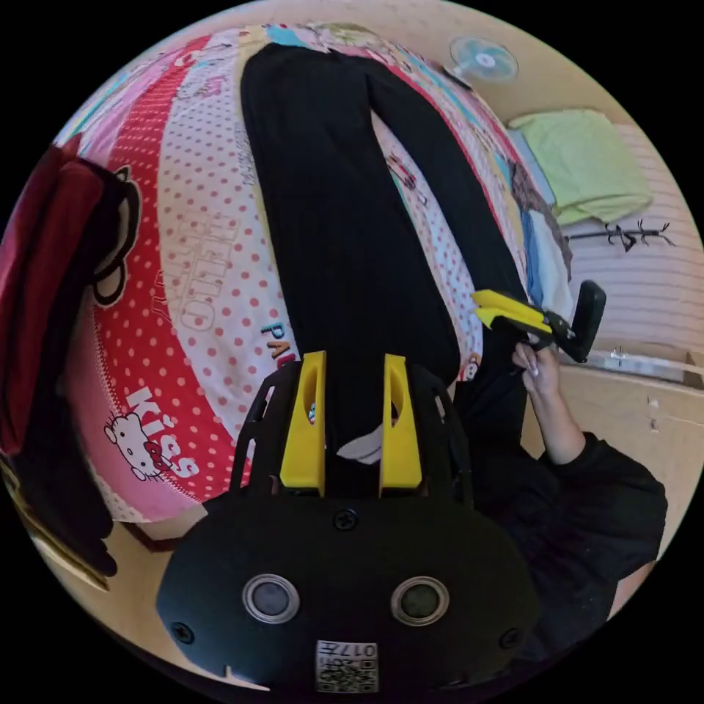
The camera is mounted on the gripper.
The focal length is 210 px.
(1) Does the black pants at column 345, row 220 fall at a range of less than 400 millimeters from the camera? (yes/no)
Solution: Yes
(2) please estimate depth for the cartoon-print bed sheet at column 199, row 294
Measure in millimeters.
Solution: 168 millimeters
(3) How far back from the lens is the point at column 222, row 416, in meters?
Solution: 0.190 meters
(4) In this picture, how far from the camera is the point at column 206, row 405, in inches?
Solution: 7.2 inches
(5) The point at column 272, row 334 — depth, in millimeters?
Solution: 205 millimeters
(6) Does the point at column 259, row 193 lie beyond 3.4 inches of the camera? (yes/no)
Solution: Yes
